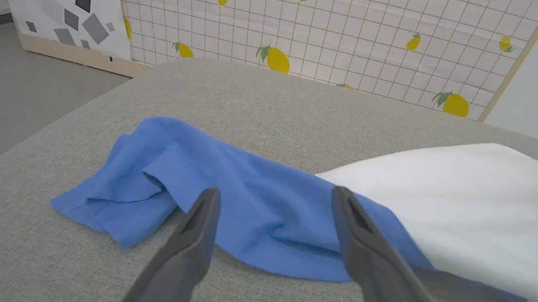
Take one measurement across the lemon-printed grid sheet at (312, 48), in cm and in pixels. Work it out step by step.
Real size ≈ 125.9 cm
Edge pixels: (131, 48), (523, 48)
Size in the image = 523 - 131 = 392 px
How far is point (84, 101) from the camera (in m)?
0.989
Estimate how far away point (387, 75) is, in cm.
88.5
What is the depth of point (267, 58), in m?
0.954
